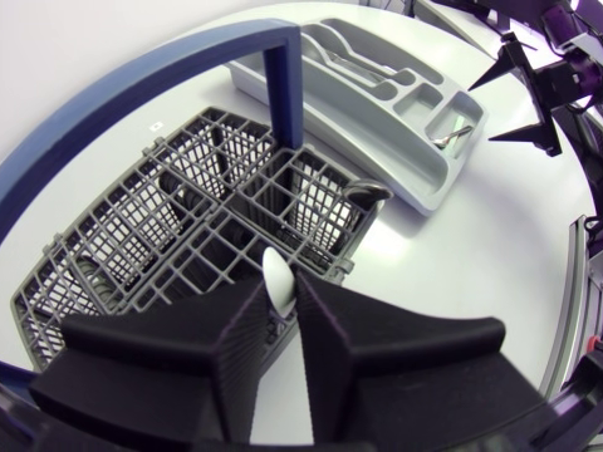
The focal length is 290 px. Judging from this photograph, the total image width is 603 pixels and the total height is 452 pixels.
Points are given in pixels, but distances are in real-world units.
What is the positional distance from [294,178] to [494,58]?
878mm

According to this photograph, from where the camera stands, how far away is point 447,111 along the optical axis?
1.268 feet

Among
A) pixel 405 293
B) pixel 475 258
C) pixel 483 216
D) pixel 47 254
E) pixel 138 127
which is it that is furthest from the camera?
pixel 138 127

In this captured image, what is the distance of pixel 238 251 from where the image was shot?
14.2 cm

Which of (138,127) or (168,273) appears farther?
(138,127)

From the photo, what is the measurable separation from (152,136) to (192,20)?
0.415 m

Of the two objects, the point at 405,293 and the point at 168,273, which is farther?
the point at 405,293

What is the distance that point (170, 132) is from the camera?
1.125ft

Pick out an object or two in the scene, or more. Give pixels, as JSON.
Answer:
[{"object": "cutlery basket", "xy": [145, 215]}, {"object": "white utensil", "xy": [278, 279]}]

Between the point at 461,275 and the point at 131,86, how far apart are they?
32.2 centimetres

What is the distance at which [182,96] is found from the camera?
15.11 inches

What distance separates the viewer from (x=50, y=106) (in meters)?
0.359

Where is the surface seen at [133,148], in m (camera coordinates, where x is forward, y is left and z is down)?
(0.326, 0.226, -0.102)

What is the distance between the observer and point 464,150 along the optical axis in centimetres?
32.2

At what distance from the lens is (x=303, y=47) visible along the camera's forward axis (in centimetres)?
40.6

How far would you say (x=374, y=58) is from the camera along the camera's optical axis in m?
0.458

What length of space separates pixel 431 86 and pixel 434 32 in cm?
45.8

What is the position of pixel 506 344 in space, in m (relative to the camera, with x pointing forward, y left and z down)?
(0.236, -0.229, 0.136)
